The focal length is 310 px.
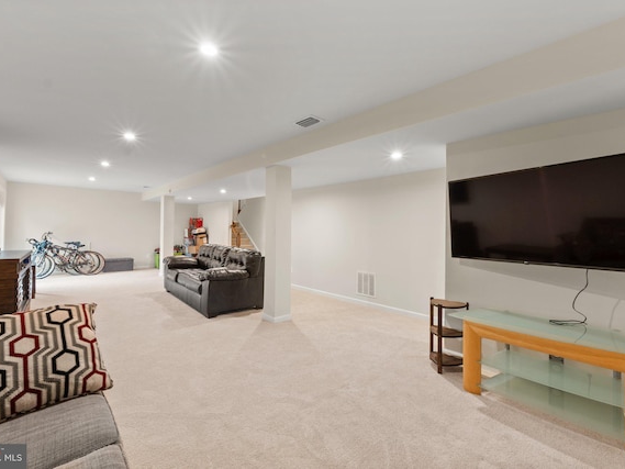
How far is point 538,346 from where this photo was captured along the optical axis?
229 cm

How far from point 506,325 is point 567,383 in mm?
487

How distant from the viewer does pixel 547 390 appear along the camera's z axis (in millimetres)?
2498

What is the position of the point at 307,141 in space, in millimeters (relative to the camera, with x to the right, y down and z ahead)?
(-74, -1116, 3727)

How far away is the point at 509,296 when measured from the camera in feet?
9.55

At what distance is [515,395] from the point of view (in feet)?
7.91

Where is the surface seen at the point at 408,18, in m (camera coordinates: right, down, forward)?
(0.53, -1.21, 1.77)

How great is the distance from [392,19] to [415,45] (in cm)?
32

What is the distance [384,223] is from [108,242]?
836 cm

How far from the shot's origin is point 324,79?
2.46 metres

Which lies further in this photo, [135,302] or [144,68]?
[135,302]

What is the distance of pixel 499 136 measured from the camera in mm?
2974

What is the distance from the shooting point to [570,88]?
206cm

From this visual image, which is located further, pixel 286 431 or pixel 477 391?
pixel 477 391

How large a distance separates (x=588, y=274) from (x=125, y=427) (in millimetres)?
3532

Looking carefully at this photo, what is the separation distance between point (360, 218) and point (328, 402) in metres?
3.76

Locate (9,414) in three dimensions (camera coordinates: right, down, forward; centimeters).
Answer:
(-129, 76, 128)

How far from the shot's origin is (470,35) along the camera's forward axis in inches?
75.9

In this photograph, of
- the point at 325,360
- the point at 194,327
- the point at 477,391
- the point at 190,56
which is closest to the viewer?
the point at 190,56

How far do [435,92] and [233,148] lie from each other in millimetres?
2867

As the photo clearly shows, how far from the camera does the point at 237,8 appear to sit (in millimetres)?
1663

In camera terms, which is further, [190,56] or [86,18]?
[190,56]

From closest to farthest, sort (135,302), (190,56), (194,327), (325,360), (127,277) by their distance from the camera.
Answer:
(190,56), (325,360), (194,327), (135,302), (127,277)
